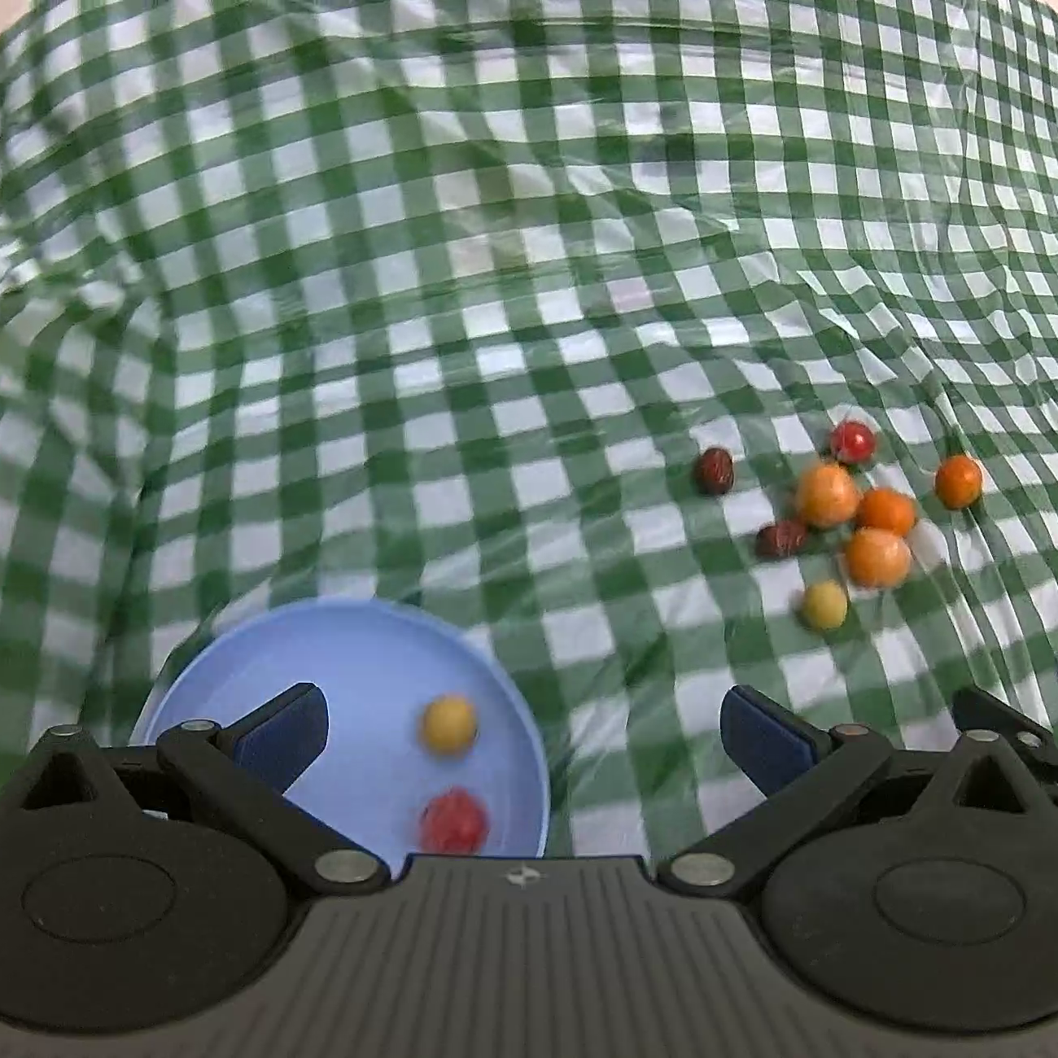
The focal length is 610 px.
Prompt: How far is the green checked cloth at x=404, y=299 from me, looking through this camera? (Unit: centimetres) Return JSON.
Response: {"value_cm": 46.0}

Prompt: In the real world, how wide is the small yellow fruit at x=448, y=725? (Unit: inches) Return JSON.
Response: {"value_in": 1.0}

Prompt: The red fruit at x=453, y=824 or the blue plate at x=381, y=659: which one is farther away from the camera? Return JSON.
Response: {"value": "blue plate"}

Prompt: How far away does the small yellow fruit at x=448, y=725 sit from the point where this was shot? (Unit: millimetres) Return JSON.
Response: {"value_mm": 265}

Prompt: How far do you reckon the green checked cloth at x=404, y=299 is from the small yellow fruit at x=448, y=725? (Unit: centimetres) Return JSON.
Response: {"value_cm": 34.9}

